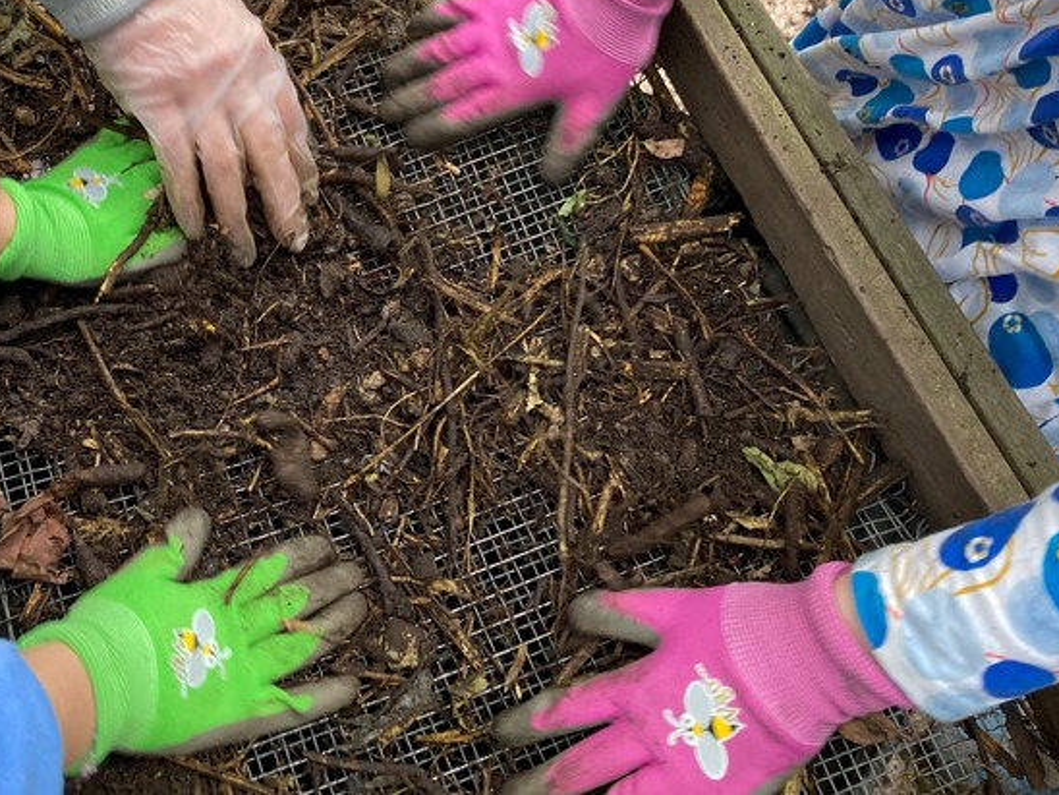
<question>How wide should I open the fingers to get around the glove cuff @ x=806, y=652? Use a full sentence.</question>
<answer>A gripper closing on the glove cuff @ x=806, y=652 needs an opening of about 7.9 cm.</answer>
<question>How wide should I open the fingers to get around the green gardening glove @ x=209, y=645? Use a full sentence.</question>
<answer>A gripper closing on the green gardening glove @ x=209, y=645 needs an opening of about 11.9 cm.</answer>
